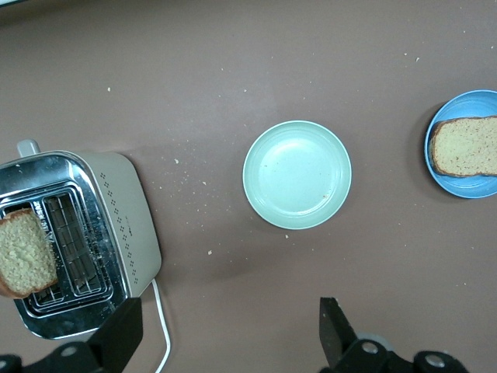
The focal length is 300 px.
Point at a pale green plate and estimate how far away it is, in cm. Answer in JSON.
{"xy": [297, 175], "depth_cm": 56.3}
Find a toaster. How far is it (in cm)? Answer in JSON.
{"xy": [117, 225], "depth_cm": 41.4}
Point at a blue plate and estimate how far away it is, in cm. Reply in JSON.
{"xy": [466, 189], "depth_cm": 56.1}
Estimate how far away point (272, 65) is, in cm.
54.5
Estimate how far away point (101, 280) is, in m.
0.398
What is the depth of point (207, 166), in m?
0.563
